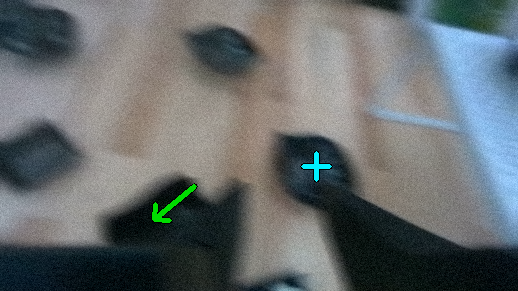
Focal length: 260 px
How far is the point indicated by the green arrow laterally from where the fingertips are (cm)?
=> left 11.1
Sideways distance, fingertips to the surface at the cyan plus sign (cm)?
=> right 5.3
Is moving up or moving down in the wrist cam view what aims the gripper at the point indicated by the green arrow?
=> down
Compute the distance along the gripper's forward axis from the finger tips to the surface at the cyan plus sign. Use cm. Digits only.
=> 17.2
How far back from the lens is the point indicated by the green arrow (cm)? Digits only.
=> 25.2
